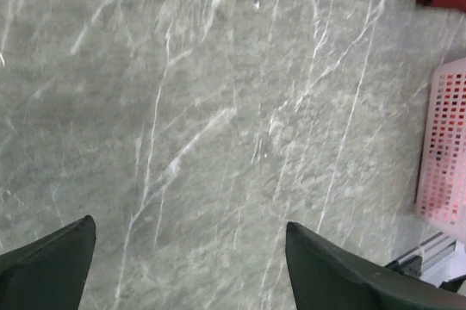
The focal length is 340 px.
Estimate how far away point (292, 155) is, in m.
0.418
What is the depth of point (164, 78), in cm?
30.2
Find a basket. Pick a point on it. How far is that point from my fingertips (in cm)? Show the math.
Where the fingertips would meet: at (188, 228), depth ≈ 14.9 cm
Basket: at (447, 201), depth ≈ 57.3 cm
Ahead = object depth − fingertip depth = 57.3 − 14.9 = 42.4 cm
Right of the fingertips ≈ 42.7 cm
Down from the fingertips ≈ 0.4 cm
Distance = √(ahead² + right² + down²) = √(42.4² + 42.7² + 0.4²) = 60.2 cm
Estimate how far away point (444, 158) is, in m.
0.568
